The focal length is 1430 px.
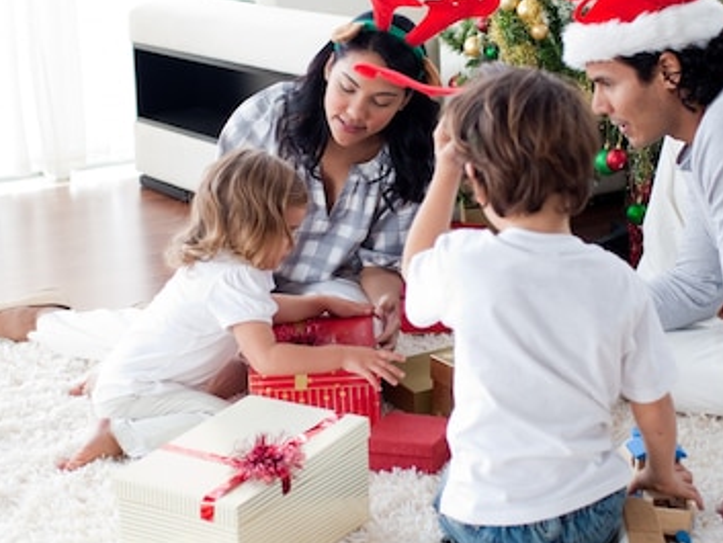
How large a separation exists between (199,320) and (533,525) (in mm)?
812

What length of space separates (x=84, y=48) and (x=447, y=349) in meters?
2.56

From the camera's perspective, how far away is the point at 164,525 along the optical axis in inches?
80.5

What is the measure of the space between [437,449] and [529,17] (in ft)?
3.62

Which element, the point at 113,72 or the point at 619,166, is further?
the point at 113,72

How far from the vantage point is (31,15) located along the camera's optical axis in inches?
182

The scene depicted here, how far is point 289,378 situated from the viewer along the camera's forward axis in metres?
2.48

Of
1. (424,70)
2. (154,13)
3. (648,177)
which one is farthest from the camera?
(154,13)

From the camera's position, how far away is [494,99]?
6.05 feet

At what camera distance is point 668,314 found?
269 cm

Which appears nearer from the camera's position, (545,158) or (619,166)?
(545,158)

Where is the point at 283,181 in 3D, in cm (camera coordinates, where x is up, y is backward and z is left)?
(16, -247, 13)

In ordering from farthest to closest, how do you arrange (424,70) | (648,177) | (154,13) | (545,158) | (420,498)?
(154,13), (648,177), (424,70), (420,498), (545,158)

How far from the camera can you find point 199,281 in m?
2.48

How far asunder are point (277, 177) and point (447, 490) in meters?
0.69

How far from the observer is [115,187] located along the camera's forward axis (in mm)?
4601

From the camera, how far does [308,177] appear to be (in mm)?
2901

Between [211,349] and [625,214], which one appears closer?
[211,349]

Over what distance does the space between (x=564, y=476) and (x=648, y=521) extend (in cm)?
18

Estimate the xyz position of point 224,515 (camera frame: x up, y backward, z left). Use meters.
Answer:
(-0.33, -1.98, 0.19)

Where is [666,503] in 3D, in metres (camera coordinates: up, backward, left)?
(-0.35, -2.17, -0.47)

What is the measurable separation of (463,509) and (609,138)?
5.06ft

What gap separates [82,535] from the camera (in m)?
2.21
